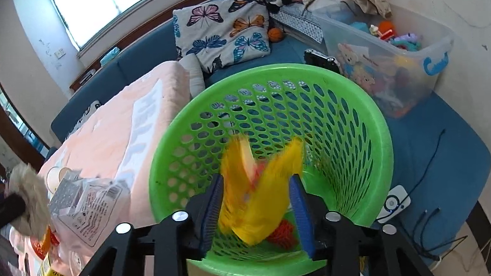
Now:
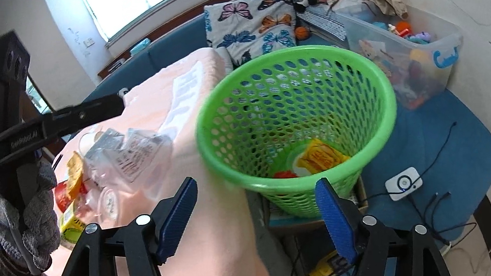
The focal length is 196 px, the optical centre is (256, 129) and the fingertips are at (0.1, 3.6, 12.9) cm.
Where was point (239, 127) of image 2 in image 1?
[203, 165]
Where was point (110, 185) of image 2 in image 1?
[74, 249]
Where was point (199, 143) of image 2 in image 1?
[152, 205]
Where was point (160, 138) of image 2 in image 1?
[116, 188]
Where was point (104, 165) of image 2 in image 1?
[63, 231]
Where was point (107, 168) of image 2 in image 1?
[67, 233]
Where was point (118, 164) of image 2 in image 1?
[76, 228]
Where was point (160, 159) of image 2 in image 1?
[119, 214]
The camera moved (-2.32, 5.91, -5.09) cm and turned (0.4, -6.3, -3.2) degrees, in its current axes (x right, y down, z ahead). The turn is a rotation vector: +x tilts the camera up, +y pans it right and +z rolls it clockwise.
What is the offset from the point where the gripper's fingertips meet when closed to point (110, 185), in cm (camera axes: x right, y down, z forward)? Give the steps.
In image 1: (74, 249)
Lens distortion: too large to triangulate
Estimated depth ≈ 19.6 cm
Right of the camera ≈ -19.1 cm
Down from the camera ≈ 7.5 cm
Offset = (right, down, depth) − fingertips = (-19.1, 7.5, 19.6) − (0.1, 3.6, 12.9) = (-19.2, 3.9, 6.7) cm
If I closed now, would that point be between the fingertips? no
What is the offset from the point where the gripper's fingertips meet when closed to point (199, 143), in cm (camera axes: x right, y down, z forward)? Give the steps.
In image 1: (152, 205)
Lens distortion: too large to triangulate
Estimated depth ≈ 24.3 cm
Right of the camera = (x − centre x) × depth ÷ focal length = (199 − 256) × 24.3 ÷ 196 = -7.1 cm
Down from the camera = (y − centre y) × depth ÷ focal length = (143 − 129) × 24.3 ÷ 196 = 1.7 cm
Offset = (right, down, depth) − fingertips = (-7.1, 1.7, 24.3) − (0.1, 3.6, 12.9) = (-7.2, -1.9, 11.4) cm
If I closed now, would that point be between the fingertips? no
